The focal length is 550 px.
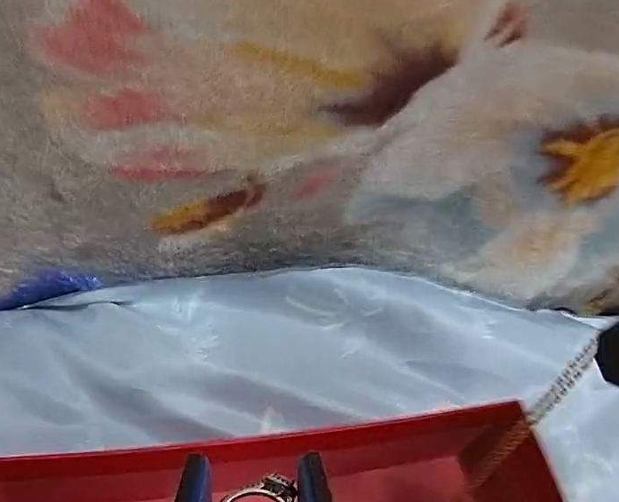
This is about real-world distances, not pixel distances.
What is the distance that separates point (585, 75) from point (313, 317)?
180 mm

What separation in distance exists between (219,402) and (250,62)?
15.3 centimetres

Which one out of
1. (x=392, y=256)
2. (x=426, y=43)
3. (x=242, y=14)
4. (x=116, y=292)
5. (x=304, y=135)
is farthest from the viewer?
(x=392, y=256)

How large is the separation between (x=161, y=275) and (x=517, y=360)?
0.20 metres

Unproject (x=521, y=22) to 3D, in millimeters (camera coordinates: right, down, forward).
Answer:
(88, -96, 200)

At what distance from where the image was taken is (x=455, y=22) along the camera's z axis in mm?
197

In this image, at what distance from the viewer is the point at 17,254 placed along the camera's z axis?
0.819 ft

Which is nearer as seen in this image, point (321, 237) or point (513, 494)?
point (513, 494)

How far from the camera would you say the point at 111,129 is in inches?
8.22

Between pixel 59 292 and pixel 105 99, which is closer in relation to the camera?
pixel 105 99

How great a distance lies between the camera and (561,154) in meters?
0.25

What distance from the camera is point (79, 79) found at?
0.19 m

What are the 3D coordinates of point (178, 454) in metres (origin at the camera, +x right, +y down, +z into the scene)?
(-0.050, 0.078, 0.196)

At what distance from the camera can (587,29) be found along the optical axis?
0.664 ft

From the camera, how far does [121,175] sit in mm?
228

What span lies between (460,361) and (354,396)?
0.211 feet

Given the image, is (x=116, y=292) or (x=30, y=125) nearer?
(x=30, y=125)

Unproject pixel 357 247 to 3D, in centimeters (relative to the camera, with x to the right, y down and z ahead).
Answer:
(2.6, -0.2, 29.3)

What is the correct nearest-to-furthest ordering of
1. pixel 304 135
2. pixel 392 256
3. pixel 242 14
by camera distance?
pixel 242 14 < pixel 304 135 < pixel 392 256

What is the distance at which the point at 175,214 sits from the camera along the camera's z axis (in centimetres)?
25.1

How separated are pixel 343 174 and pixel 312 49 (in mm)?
68

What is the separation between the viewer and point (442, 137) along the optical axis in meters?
0.24

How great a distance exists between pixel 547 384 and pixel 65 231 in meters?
0.27
